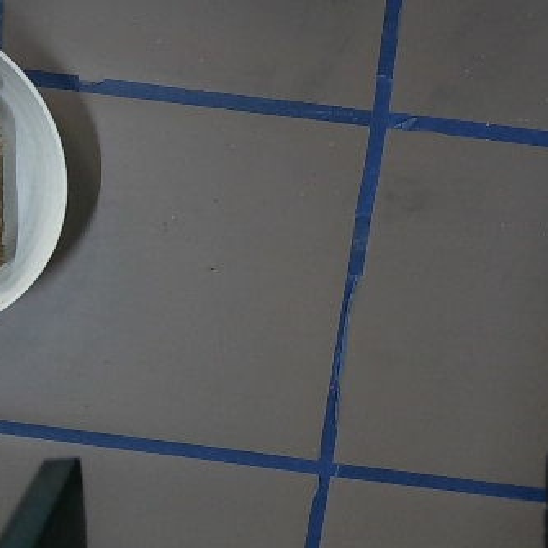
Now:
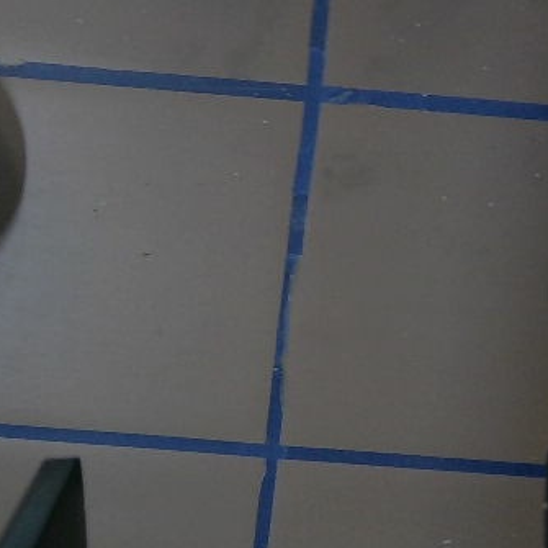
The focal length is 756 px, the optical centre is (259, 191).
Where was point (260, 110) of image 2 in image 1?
[327, 133]
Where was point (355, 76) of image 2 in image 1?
[421, 103]
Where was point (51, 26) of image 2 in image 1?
[131, 47]
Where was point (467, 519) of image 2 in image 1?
[513, 545]
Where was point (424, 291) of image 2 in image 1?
[480, 316]
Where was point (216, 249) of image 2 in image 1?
[278, 266]
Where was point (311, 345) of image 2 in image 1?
[366, 364]
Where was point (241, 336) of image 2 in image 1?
[298, 352]
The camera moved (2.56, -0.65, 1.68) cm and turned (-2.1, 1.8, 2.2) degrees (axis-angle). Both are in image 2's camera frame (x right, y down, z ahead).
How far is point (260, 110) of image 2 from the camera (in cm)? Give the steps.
Match in image 1: (327, 133)
Lens distortion: small
Corrected for the turn = (327, 133) rotated by (2.1, -1.8, -2.2) degrees = (301, 103)
Disparity in x = 301 − 260 = 41 px
Pixels from centre = 301 − 259 = 42 px
Depth = (focal length × move right − pixels from centre × move ahead) / disparity = (756 × 2.56 − 42 × 1.68) / 41 = (1935.36 − 70.56) / 41 = 1864.8 / 41 = 45.5 cm
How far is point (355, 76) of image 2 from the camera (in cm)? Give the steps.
Match in image 1: (421, 103)
Lens distortion: small
Corrected for the turn = (421, 103) rotated by (2.1, -1.8, -2.2) degrees = (393, 70)
Disparity in x = 393 − 355 = 38 px
Pixels from centre = 393 − 259 = 134 px
Depth = (focal length × move right − pixels from centre × move ahead) / disparity = (756 × 2.56 − 134 × 1.68) / 38 = (1935.36 − 225.12) / 38 = 1710.24 / 38 = 45.0 cm
